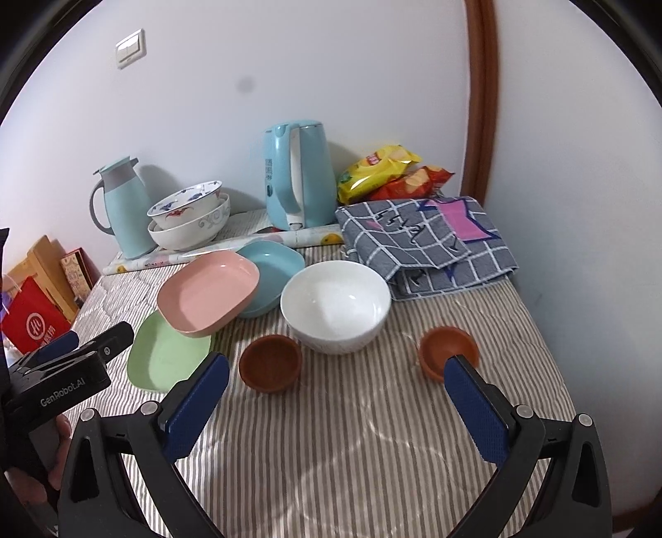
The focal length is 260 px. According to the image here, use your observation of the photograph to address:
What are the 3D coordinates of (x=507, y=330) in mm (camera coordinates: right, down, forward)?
(236, 67, 289)

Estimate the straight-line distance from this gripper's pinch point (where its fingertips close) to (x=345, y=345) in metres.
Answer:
0.116

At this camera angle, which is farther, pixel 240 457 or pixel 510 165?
pixel 510 165

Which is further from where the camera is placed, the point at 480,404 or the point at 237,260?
the point at 237,260

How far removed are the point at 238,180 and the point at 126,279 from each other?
1.150 feet

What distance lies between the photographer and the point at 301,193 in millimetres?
413

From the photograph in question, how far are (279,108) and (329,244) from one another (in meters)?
0.320

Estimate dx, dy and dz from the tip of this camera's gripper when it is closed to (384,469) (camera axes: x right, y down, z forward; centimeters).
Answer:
(4.4, 14.0, 6.0)

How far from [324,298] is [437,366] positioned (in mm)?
161

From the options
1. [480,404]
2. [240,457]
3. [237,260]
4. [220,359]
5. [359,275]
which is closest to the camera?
[480,404]

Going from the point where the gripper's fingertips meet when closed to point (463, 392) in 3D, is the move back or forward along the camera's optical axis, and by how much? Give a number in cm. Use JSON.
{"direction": "back", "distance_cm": 4.4}

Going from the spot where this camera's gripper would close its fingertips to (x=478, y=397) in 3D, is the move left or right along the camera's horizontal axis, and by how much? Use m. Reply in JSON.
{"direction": "right", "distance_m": 0.049}

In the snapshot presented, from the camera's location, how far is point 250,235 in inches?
17.49

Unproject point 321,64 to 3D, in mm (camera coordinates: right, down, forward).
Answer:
(-31, -447, 381)

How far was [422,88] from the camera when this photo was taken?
1.389 feet

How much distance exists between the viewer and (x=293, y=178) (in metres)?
0.394

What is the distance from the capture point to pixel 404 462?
192 millimetres

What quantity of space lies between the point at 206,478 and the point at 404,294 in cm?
33.4

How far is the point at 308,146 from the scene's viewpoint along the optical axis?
1.257ft

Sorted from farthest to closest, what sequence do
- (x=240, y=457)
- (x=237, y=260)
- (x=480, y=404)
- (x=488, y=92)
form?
(x=488, y=92) → (x=237, y=260) → (x=240, y=457) → (x=480, y=404)

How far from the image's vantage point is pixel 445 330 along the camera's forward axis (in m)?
0.269

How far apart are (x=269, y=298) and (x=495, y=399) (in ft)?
1.043

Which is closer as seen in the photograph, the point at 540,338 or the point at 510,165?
the point at 540,338

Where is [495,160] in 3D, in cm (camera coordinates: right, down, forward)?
(37.6, -28.7, 46.6)

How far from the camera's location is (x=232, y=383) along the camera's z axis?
0.873 ft

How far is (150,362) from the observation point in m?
0.278

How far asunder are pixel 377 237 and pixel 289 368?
20.7cm
